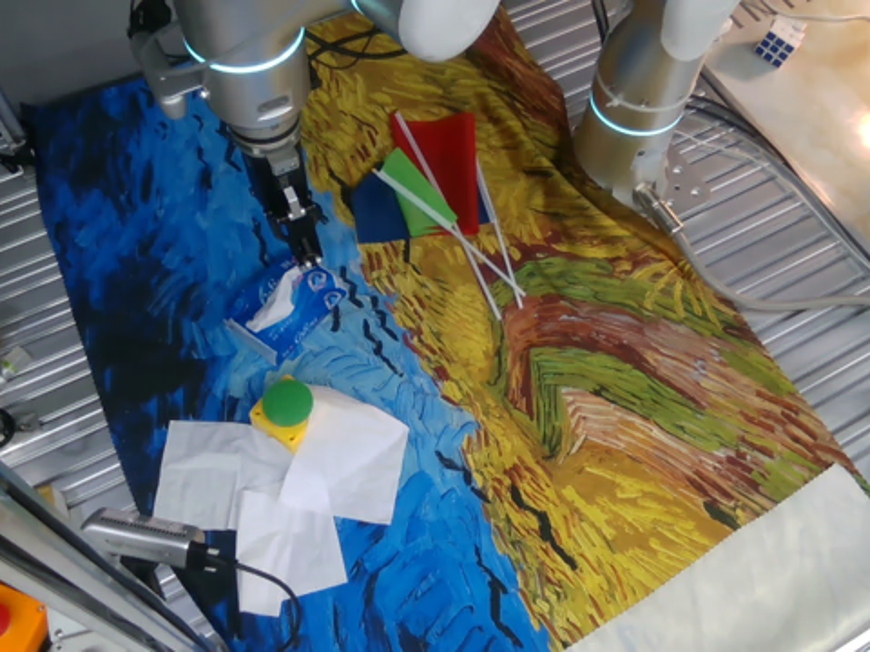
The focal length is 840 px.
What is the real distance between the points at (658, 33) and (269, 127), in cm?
47.2
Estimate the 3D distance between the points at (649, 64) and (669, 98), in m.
0.07
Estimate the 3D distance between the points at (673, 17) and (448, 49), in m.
0.37
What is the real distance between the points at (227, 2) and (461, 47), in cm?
18.2
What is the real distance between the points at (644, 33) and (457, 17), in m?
0.41
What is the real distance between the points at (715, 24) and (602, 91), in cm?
16.7
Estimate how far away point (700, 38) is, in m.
0.95
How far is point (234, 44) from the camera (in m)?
0.66
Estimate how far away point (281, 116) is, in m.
0.74
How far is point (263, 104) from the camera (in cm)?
72.1
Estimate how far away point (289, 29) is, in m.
0.68
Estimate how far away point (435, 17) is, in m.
0.62
